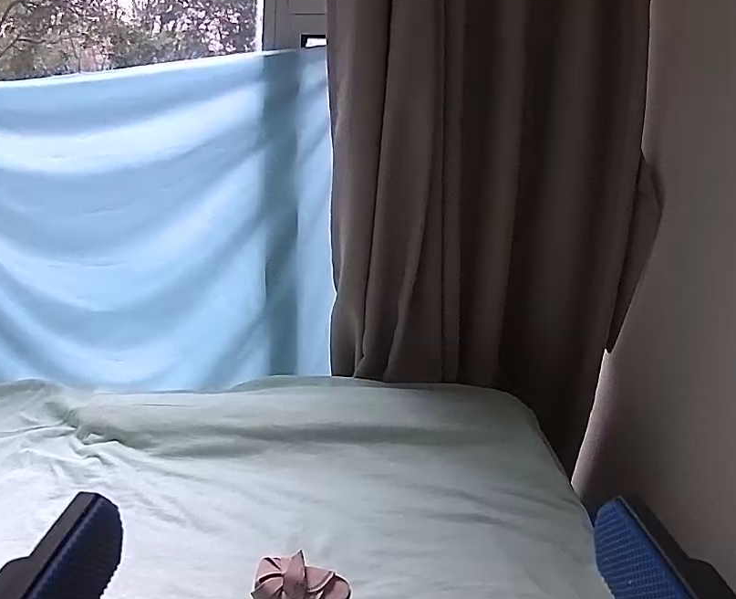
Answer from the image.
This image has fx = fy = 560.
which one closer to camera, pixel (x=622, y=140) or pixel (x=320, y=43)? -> pixel (x=622, y=140)
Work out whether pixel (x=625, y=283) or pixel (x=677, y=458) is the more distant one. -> pixel (x=625, y=283)
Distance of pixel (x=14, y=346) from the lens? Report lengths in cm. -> 117.8
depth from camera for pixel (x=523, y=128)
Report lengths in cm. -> 92.7
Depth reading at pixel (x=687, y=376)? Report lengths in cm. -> 76.6
